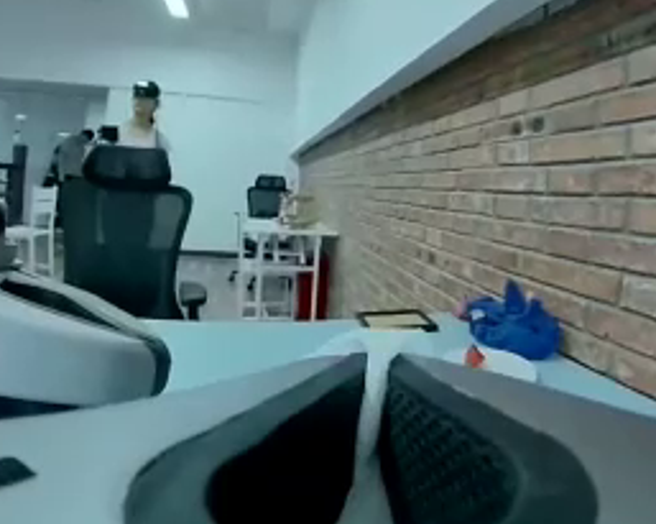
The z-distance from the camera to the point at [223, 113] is 4.44 metres.
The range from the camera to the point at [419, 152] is 1.25 metres.
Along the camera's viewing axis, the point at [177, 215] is 1.52 metres out.
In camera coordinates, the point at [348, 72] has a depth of 1.71 metres.
